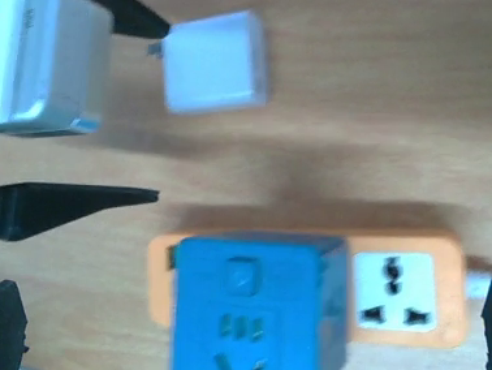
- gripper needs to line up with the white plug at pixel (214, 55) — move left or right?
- Left
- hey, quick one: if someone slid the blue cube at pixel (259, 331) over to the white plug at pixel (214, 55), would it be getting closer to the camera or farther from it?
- Farther
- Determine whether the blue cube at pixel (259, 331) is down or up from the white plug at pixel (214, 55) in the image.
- Down
